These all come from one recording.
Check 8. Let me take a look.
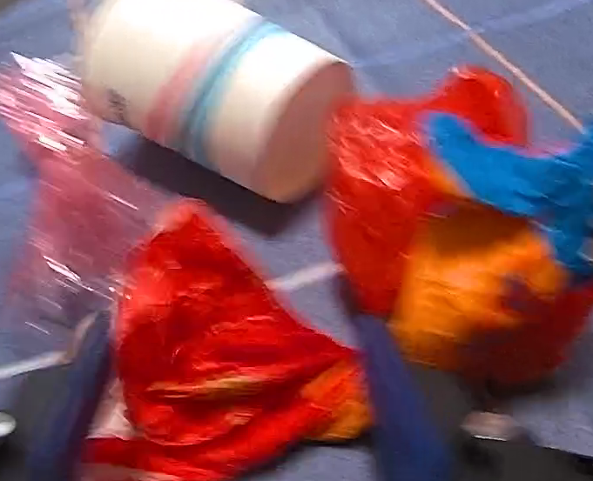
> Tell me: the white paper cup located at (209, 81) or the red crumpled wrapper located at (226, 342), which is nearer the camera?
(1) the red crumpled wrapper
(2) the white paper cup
1
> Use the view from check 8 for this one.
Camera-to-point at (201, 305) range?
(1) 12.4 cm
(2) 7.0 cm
1
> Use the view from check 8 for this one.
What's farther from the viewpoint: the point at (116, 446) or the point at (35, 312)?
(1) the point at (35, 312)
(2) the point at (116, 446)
1
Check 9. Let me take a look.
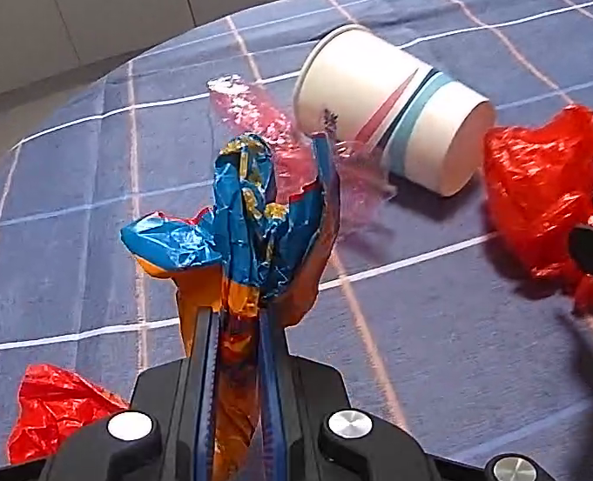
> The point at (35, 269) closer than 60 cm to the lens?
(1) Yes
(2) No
1
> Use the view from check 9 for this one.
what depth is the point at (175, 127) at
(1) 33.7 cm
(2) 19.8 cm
1
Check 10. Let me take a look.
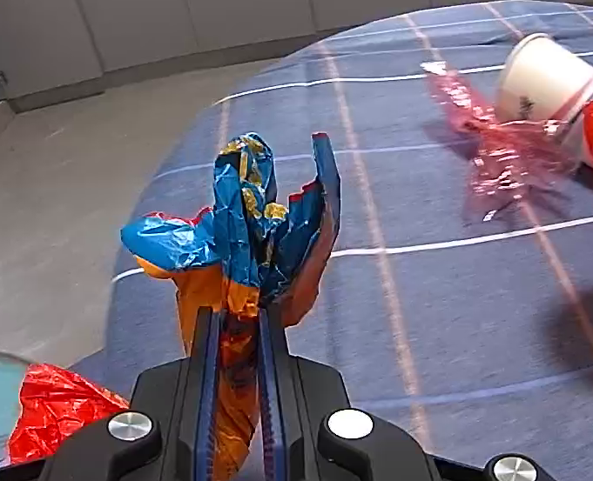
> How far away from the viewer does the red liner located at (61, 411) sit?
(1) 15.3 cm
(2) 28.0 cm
1
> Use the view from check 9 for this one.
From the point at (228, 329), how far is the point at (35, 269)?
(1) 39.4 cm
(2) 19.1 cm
2
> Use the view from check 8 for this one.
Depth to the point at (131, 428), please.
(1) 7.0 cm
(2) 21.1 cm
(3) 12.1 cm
3
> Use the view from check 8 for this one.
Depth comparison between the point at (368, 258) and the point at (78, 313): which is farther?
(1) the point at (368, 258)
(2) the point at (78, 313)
2
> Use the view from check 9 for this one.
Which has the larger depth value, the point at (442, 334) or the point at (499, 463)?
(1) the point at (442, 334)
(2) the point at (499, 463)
1
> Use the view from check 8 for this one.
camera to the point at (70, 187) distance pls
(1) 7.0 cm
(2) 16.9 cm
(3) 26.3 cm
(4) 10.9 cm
2
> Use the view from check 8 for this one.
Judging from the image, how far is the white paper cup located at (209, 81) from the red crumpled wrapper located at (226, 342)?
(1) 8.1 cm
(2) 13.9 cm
1
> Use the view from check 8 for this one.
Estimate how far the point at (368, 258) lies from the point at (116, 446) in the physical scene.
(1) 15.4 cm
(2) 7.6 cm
2
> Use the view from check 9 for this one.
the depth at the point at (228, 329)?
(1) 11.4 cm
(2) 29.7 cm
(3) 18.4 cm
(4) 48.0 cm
1
